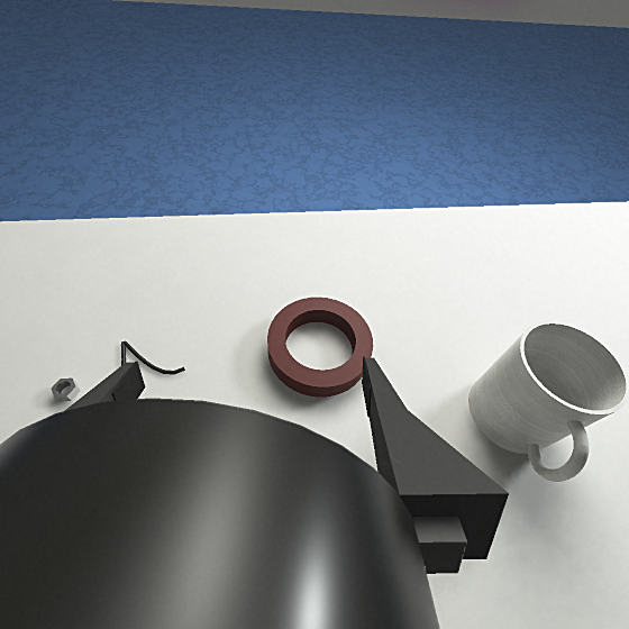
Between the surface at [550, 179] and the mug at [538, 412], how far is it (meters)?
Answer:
2.333 m
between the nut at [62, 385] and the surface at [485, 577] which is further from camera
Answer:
The nut at [62, 385]
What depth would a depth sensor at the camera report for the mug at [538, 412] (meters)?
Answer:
0.297 m
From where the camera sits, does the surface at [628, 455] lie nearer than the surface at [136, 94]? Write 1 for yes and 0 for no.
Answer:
1
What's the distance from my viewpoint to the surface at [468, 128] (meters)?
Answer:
2.403 m
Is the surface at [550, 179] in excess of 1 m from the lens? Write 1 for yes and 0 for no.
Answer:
1
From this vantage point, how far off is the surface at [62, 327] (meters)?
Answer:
0.399 m
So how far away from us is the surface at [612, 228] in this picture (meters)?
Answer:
0.587 m
